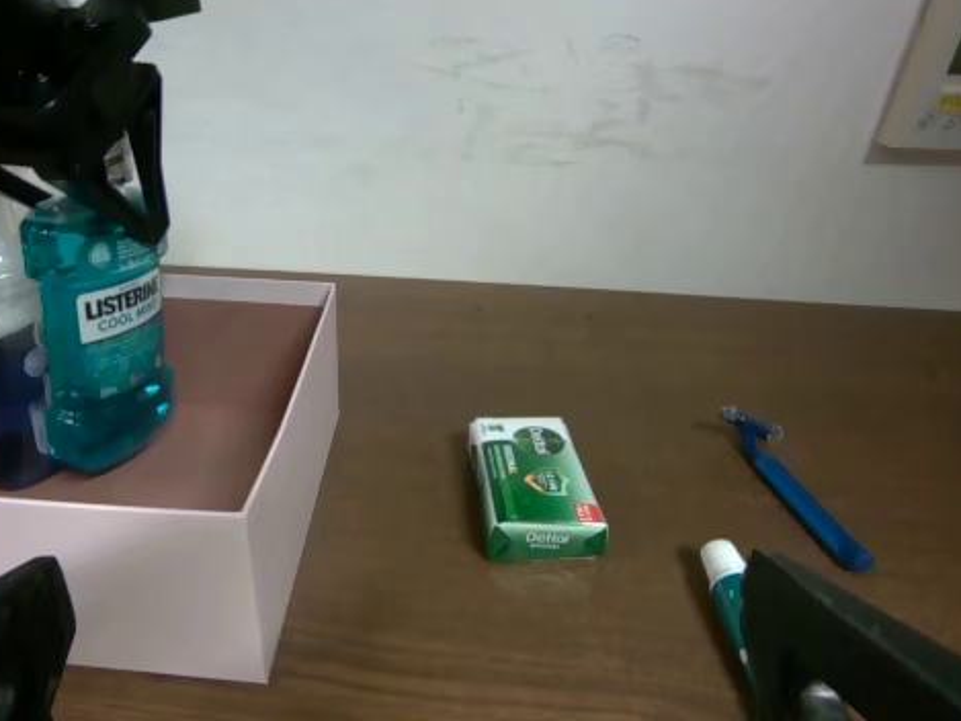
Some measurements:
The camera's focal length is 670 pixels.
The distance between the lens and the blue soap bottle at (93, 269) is 29.6 cm.
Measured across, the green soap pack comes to 5.5 cm.
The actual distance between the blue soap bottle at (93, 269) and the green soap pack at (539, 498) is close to 23.4 cm.
